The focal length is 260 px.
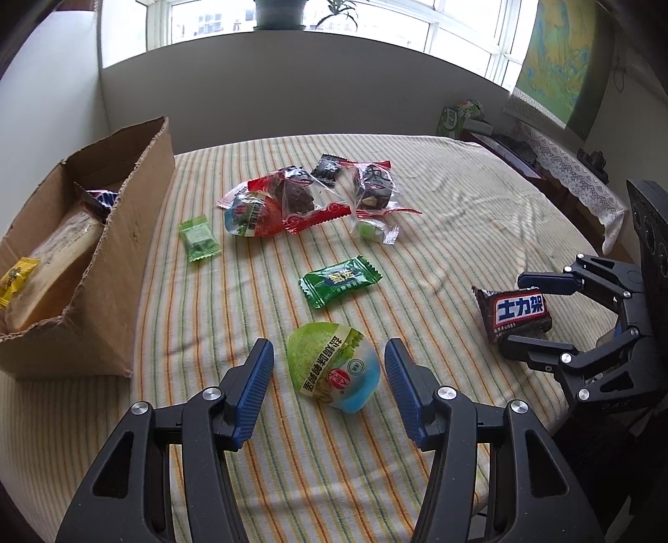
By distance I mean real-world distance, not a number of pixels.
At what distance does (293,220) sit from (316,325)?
76 mm

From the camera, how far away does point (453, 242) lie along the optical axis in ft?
0.648

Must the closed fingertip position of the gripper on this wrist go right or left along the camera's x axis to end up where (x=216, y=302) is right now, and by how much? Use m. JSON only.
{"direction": "left", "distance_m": 0.065}

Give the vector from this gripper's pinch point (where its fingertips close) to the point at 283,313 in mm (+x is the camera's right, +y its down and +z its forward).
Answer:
(-25, -15, 8)

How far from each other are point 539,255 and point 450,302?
0.508 feet

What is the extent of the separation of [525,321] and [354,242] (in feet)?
0.441

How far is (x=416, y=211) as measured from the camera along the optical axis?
8.28 inches

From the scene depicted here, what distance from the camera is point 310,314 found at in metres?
0.140

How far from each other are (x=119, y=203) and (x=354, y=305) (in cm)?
14.9

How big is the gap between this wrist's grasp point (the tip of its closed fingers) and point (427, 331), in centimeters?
5.9

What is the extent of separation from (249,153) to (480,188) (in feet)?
0.949

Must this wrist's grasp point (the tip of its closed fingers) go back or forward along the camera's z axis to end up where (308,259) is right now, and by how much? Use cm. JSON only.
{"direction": "forward", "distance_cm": 3.9}

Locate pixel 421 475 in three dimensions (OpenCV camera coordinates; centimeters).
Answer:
(4.3, 9.3, 8.8)

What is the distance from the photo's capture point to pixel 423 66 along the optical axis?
0.583m

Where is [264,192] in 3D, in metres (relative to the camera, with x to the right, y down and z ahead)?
(-0.050, -0.066, 0.188)

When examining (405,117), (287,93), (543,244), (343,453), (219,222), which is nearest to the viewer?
(343,453)

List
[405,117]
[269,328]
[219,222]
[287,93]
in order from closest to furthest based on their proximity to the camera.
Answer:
1. [269,328]
2. [219,222]
3. [287,93]
4. [405,117]

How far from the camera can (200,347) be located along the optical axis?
0.120 metres

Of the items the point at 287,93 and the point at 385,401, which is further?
the point at 287,93

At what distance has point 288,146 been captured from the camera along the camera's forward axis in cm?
27.9

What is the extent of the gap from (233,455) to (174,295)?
0.329 feet

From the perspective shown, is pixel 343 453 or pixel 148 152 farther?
pixel 148 152

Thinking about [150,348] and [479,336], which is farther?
[479,336]

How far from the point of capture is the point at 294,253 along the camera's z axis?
0.172 meters

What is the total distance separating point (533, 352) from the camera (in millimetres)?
111

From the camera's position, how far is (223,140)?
0.601 metres

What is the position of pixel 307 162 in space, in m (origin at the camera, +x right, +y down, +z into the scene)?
(-0.023, -0.123, 0.256)
